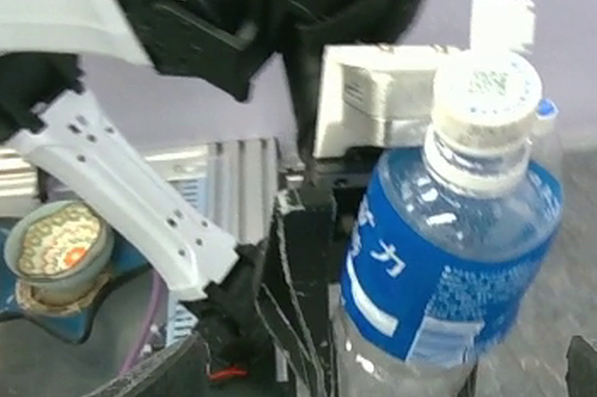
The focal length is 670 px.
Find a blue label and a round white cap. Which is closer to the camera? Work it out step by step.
Blue label: pixel (430, 305), depth ~ 21.9 cm
Round white cap: pixel (488, 91), depth ~ 18.2 cm
Depths: 18.2 < 21.9
Closer to the camera: round white cap
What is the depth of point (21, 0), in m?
0.382
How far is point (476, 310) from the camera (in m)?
0.221
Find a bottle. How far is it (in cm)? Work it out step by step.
Location: (457, 220)
Edges: (357, 218), (520, 296)
Apparent size = sqrt((520 - 357)**2 + (296 - 218)**2) = 181 px
True size ~ 6.0 cm
Depth = focal length * true size / apparent size = 670 * 6.0 / 181 = 22.2 cm
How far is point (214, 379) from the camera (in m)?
0.683
